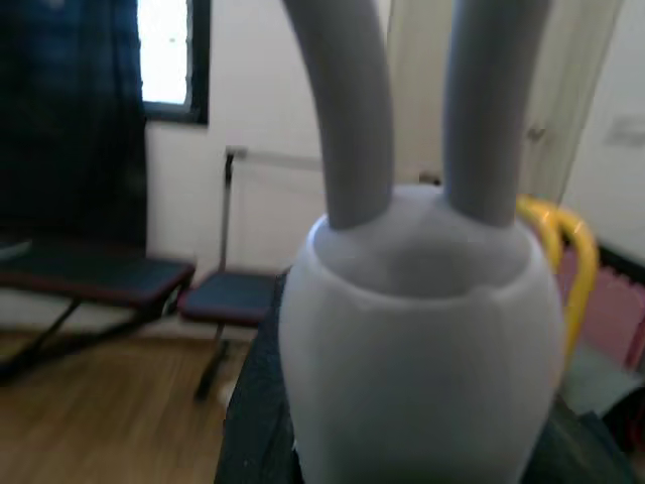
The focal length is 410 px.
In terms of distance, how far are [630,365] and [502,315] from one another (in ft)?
3.929

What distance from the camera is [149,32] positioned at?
1.157 meters

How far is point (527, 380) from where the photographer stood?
0.060 m

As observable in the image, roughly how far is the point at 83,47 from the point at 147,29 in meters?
0.186

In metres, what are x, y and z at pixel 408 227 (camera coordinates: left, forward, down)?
(-0.013, 0.060, -0.001)

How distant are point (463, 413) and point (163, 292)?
0.990 metres

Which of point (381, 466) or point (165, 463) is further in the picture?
point (165, 463)

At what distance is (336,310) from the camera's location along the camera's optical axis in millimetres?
60

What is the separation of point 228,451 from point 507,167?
65 millimetres

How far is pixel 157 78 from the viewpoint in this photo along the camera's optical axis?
119.2cm

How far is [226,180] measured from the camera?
3.988 ft

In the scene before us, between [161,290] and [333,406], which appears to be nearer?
[333,406]

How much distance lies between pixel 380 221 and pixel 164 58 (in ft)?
4.317

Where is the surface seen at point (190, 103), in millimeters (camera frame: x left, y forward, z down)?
(396, 1214, -399)

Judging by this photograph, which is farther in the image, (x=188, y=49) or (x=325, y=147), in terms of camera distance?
(x=188, y=49)

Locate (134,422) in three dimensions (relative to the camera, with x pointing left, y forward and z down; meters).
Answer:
(0.553, 1.185, 0.543)

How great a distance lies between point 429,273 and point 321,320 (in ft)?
0.056

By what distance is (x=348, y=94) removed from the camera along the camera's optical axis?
54 mm

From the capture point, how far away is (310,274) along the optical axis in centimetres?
6.4

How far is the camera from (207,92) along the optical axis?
120.8 centimetres

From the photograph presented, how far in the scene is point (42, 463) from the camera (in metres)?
1.015
